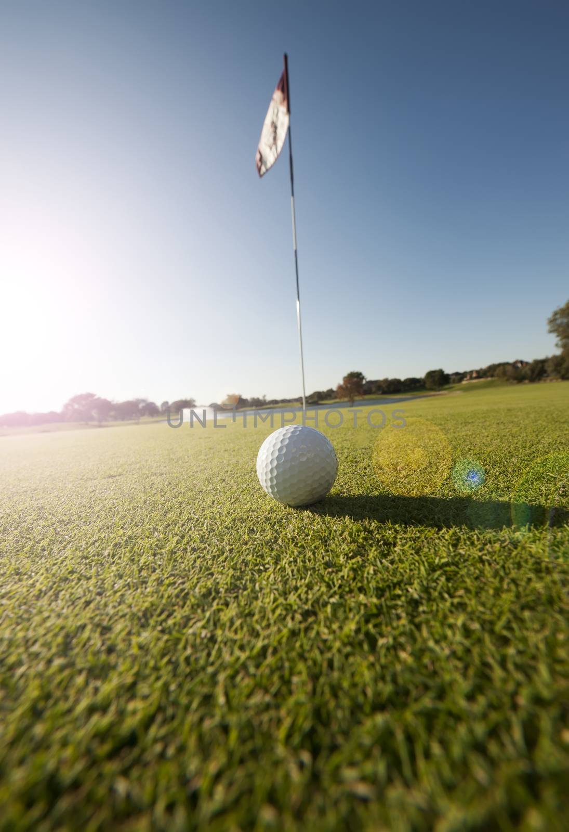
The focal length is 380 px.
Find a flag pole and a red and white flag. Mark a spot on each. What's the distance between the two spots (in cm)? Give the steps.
Flag pole: pixel (293, 235), depth ≈ 194.3 cm
Red and white flag: pixel (274, 127), depth ≈ 229.5 cm
Offset in the image plane ≈ 83.5 cm
Depth offset = 229.5 − 194.3 = 35.2 cm
Distance = √(offset in the image plane² + depth offset²) = √(83.5² + 35.2²) = 90.6 cm
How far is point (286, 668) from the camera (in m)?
0.766
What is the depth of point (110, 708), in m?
0.729
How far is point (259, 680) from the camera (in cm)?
75.1
